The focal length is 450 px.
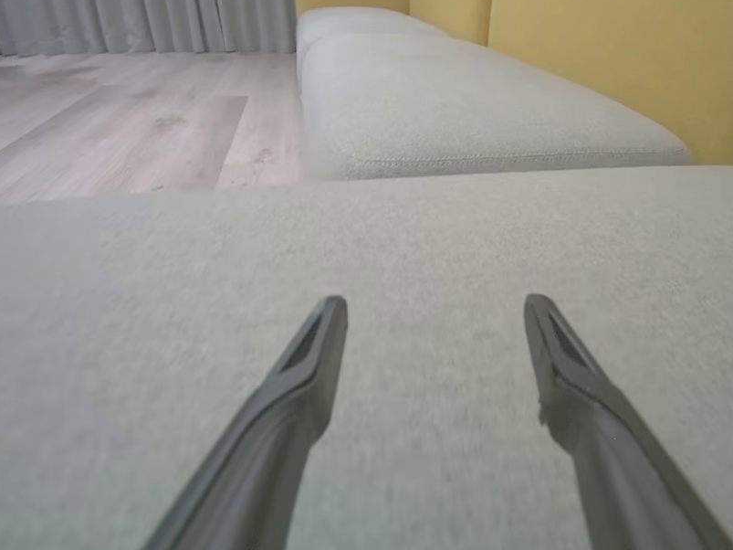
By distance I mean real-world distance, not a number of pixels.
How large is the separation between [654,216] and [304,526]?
0.941 ft

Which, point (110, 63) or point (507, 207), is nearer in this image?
point (507, 207)

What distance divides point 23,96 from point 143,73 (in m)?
0.62

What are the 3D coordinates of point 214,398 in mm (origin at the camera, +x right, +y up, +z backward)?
(-56, -47, -176)

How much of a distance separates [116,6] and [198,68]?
928 millimetres

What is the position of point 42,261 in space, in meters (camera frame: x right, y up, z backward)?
(-0.180, 0.007, -0.272)

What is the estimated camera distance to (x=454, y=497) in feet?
0.45

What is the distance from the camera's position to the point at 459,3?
1623 mm

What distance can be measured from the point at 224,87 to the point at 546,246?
2418 mm

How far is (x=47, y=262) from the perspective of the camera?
27.2 centimetres

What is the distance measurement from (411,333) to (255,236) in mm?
132

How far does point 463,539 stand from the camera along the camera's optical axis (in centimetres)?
12.8

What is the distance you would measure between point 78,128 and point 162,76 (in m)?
0.96

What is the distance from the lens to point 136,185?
1.31m

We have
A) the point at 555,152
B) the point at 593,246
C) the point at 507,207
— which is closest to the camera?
the point at 593,246

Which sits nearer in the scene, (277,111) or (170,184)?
(170,184)

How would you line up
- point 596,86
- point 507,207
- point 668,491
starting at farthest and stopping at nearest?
1. point 596,86
2. point 507,207
3. point 668,491

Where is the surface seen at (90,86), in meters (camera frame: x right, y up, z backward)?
(-1.347, 0.930, -2.367)

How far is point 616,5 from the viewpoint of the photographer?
0.80 metres

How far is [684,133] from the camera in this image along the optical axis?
65.0 cm

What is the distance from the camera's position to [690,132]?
636 mm

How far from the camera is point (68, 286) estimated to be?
0.810 ft

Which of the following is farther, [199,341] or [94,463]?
[199,341]
